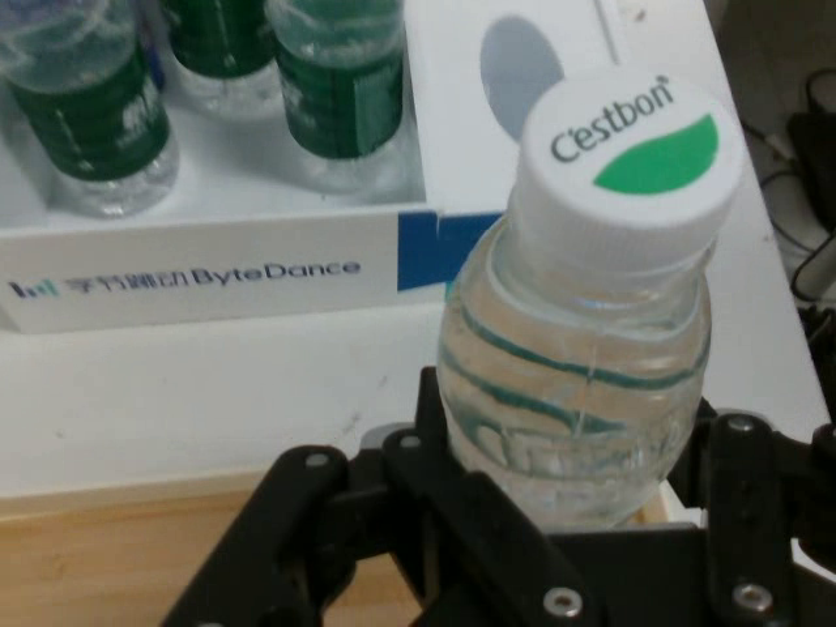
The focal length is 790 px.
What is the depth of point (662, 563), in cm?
11.2
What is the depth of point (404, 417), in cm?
36.6
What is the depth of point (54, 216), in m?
0.411
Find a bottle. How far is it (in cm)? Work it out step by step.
Position in the image: (73, 65)
Edge pixels: (29, 121), (150, 81)
Span in the image = sqrt((150 - 29)^2 + (121 - 81)^2) = 127 px
Physical span: about 5.5 cm
Depth = focal length * physical span / span in the image = 790 * 5.5 / 127 = 34.2 cm
